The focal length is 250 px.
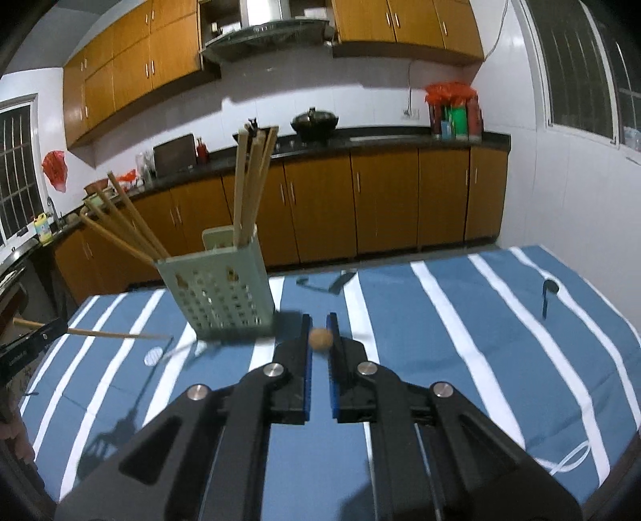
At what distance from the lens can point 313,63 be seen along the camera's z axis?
1435 millimetres

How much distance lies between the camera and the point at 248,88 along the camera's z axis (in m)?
1.51

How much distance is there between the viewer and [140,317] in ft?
1.25

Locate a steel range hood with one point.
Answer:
(261, 28)

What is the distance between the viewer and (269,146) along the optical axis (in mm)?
197

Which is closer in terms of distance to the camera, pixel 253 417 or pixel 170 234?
pixel 253 417

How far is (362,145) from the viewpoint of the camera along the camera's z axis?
4.177 ft

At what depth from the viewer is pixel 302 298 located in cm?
39.7

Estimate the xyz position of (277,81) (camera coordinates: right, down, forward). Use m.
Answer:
(-0.320, -1.376, 1.499)

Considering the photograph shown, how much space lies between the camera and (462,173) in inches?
52.34

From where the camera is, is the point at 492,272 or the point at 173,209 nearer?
the point at 492,272

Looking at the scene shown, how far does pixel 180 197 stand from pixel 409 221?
148.8cm

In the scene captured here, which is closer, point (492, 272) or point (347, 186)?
point (492, 272)

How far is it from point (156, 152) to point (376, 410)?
92.01 inches

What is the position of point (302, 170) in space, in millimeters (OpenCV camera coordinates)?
(-94, -513, 1332)

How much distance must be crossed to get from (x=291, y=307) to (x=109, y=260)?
1.97 metres

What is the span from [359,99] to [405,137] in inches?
19.02

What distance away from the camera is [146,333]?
1.132 feet
